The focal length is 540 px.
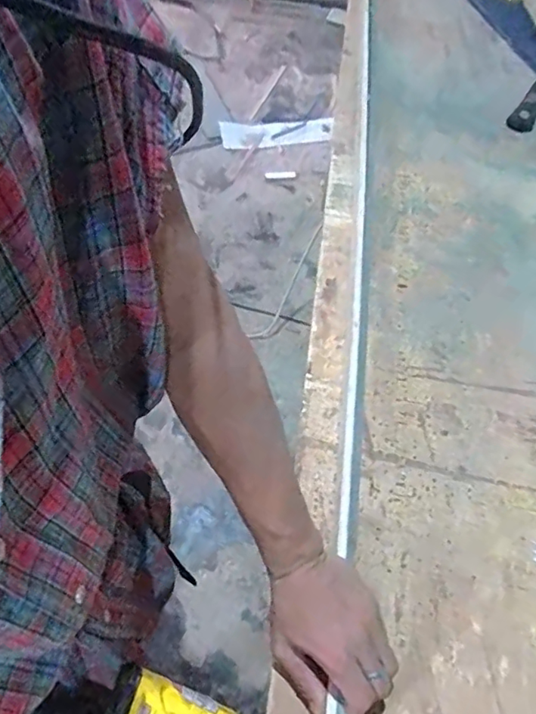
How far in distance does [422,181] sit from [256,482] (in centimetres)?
61.0

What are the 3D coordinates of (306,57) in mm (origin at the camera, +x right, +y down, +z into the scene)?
(167, -1337, 2460)

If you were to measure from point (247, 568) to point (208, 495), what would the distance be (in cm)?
20.1

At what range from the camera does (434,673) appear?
49.8 cm

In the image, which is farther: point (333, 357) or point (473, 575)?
point (333, 357)

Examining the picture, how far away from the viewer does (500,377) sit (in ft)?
2.180

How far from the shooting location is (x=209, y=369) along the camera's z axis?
0.369 m

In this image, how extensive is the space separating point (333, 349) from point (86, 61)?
1.617 ft

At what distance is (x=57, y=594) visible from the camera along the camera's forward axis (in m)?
0.276

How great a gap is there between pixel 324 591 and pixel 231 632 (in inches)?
35.20

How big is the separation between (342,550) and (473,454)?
0.650ft

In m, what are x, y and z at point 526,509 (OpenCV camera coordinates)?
(0.270, 0.160, 0.582)

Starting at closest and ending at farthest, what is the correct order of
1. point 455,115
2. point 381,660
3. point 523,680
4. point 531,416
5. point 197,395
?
point 197,395, point 381,660, point 523,680, point 531,416, point 455,115

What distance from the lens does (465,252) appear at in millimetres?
762

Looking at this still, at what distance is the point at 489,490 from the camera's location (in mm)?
588

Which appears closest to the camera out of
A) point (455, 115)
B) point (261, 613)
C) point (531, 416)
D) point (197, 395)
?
point (197, 395)

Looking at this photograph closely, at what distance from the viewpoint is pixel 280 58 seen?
2.534m

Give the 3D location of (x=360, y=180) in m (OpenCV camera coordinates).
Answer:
(0.133, -0.256, 0.800)

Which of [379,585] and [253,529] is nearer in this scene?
[253,529]

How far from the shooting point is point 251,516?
1.460ft

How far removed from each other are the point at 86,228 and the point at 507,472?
525 mm

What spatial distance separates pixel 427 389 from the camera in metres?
0.650
